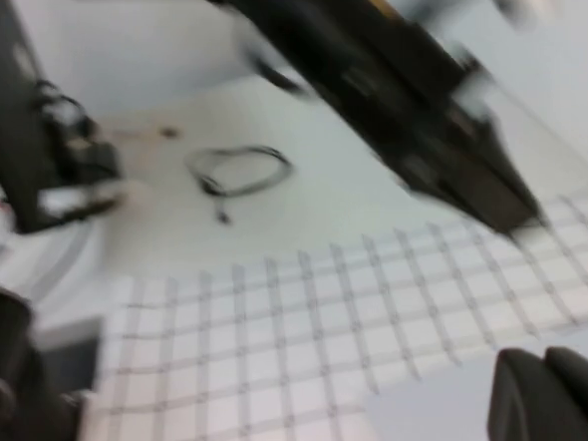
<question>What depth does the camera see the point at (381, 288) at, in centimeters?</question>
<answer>around 67.2 centimeters</answer>
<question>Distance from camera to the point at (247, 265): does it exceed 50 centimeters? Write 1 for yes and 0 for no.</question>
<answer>1</answer>
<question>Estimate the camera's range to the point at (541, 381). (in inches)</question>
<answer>around 3.9 inches</answer>
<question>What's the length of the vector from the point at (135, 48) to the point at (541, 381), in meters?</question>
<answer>around 1.191 meters</answer>
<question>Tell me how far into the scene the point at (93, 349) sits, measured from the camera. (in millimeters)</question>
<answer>around 679 millimeters</answer>
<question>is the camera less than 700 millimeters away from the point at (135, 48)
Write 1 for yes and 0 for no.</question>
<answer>0</answer>
